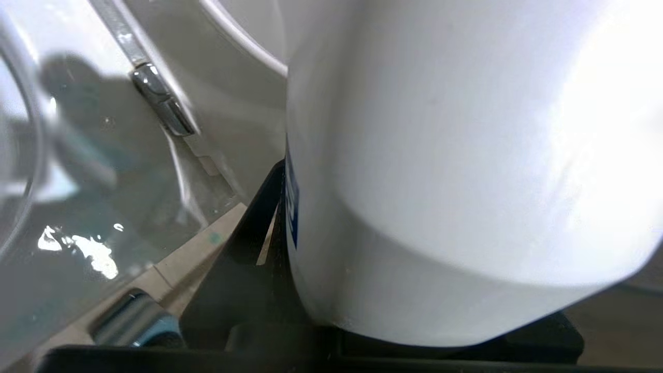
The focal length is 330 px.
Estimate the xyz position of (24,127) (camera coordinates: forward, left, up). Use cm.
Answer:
(22.9, 21.5, 4.3)

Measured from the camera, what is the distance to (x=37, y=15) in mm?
217

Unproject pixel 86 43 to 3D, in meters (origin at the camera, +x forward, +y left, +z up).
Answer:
(0.236, 0.177, 0.105)

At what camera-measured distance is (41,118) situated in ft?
0.75

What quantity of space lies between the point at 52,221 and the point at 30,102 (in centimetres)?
8.6

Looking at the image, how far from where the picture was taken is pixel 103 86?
248 millimetres

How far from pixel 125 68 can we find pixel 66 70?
36mm

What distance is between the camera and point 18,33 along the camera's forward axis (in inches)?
8.34

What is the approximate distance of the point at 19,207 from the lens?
236mm

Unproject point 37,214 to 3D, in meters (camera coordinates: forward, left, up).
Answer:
(0.239, 0.215, -0.019)

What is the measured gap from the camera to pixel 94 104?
247 mm

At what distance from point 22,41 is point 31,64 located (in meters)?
0.01

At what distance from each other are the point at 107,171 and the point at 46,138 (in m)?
0.04

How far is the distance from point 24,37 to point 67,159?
0.272 ft

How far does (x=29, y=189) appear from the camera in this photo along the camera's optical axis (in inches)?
9.30

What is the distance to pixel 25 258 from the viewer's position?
0.772 ft

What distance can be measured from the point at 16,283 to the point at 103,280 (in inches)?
2.02

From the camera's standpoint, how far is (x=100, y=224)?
0.26 m
